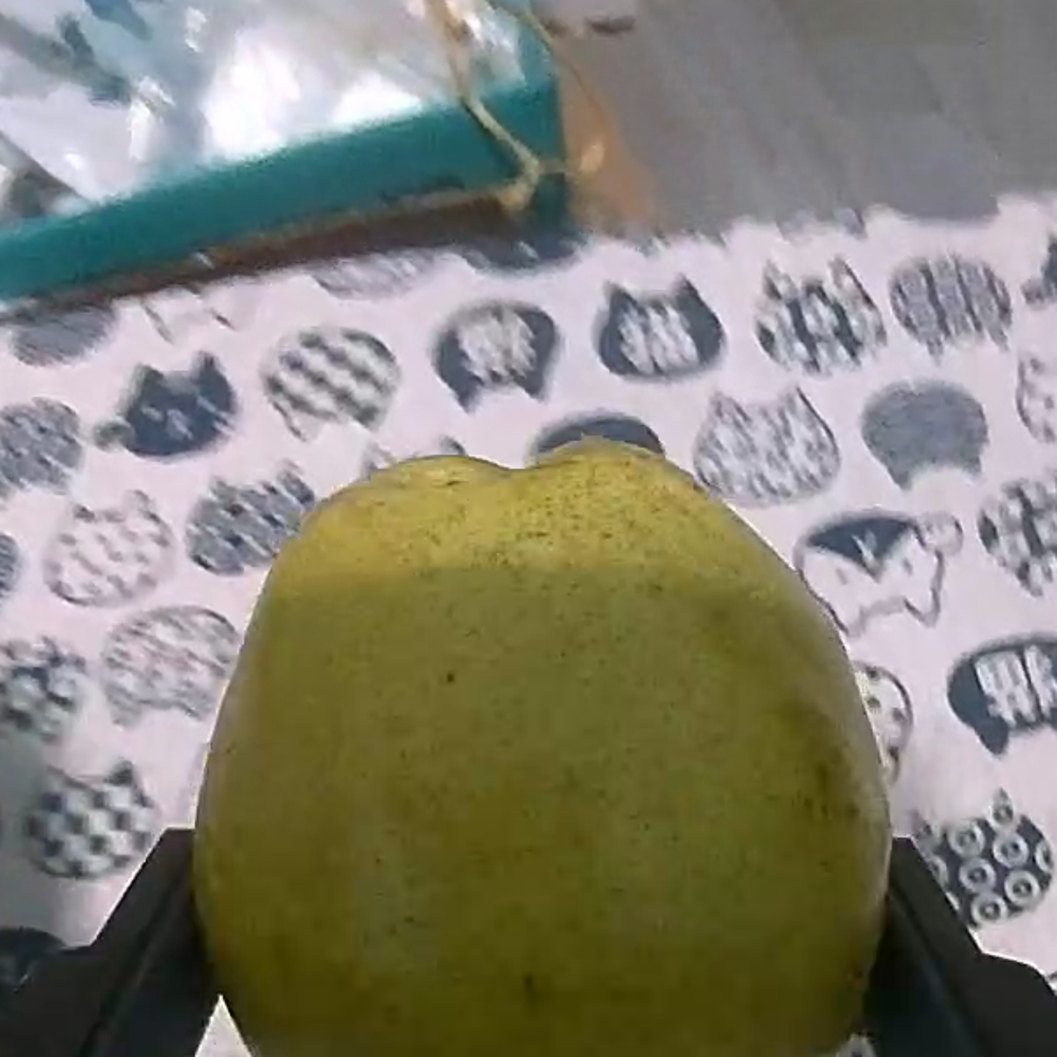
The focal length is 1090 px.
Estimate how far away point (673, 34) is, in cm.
108.4
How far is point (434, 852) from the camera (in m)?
0.079
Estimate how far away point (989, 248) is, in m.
0.332
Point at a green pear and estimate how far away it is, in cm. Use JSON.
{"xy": [539, 833], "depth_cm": 7.8}
